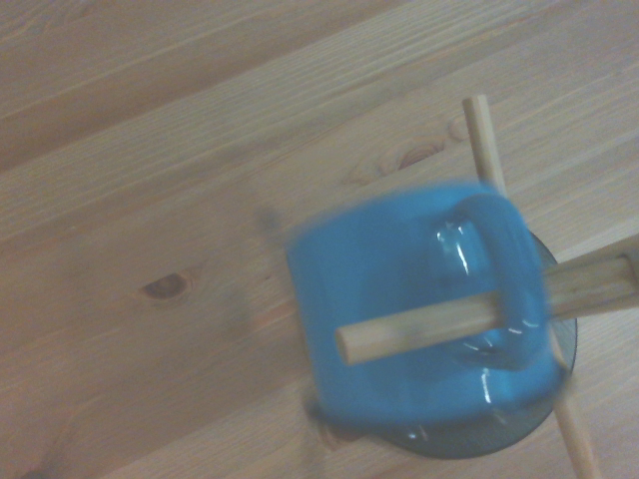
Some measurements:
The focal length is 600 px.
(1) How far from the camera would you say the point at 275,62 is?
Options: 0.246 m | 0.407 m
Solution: 0.407 m
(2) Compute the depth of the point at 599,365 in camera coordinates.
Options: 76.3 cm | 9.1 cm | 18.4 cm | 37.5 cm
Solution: 37.5 cm
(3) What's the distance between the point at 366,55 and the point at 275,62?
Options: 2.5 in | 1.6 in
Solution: 2.5 in
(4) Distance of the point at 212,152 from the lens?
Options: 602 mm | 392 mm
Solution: 392 mm
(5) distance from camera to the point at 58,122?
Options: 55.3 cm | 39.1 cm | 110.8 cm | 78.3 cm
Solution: 39.1 cm
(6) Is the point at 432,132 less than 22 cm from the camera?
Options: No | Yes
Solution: No
